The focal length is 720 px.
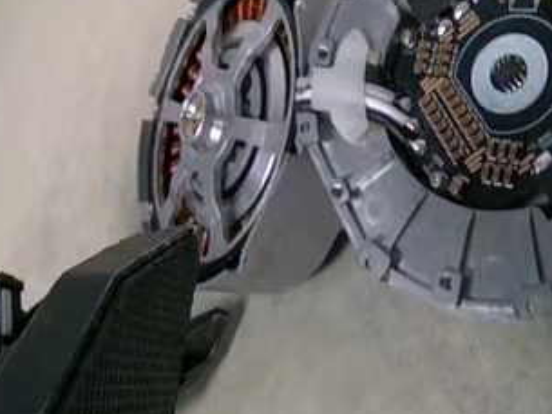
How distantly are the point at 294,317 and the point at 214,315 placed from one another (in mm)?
38

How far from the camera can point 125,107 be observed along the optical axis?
32.0 centimetres

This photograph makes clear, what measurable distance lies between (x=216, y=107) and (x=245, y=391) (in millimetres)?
83

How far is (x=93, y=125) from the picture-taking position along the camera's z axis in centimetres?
34.9

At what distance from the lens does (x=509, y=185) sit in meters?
0.129

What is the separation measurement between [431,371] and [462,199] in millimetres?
39

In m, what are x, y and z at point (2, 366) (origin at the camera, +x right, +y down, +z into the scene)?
(-0.025, 0.014, 0.068)

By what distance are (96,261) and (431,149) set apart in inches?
3.07

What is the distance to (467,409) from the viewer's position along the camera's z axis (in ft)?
0.464

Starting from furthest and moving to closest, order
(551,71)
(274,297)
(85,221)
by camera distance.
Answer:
1. (85,221)
2. (274,297)
3. (551,71)

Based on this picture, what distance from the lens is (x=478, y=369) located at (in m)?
0.140

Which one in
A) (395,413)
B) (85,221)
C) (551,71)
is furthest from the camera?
(85,221)

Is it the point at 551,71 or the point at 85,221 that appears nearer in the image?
the point at 551,71

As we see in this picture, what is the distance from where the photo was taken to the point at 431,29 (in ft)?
0.467

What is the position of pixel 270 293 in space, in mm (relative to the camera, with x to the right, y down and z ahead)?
(-1, 24, 201)

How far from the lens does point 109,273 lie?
7.9 cm

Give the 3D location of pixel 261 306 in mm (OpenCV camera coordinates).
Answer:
(-4, 29, 213)

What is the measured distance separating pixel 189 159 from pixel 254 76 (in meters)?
0.033

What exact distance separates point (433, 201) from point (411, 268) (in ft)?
0.046

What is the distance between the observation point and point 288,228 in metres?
0.177

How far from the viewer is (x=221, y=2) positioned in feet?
0.655

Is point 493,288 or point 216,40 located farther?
point 216,40

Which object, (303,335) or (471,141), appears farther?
(303,335)
